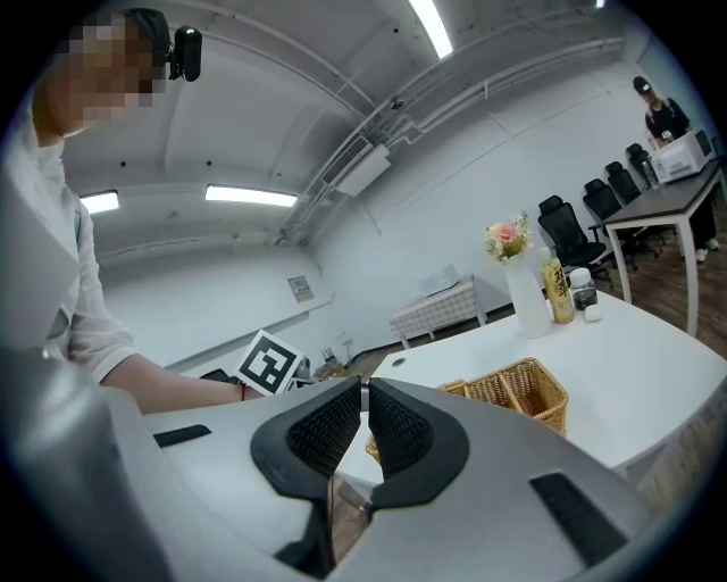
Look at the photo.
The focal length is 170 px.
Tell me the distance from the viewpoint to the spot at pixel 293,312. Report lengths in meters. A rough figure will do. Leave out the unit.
3.0
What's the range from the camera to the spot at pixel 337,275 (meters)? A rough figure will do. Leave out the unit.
3.6
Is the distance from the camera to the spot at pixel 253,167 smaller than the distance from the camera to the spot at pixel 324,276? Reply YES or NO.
YES
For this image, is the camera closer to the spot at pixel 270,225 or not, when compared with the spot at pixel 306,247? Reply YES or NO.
YES
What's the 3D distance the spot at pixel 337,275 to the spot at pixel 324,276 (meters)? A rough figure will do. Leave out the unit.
0.4
